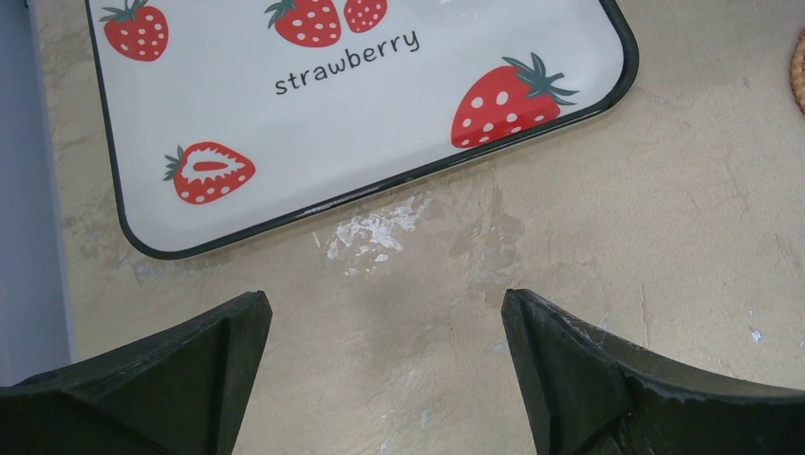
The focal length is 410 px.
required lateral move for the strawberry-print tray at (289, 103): left
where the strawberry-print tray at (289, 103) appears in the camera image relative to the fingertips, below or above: above
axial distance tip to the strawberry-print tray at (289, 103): 180 millimeters
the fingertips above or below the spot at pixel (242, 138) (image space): below
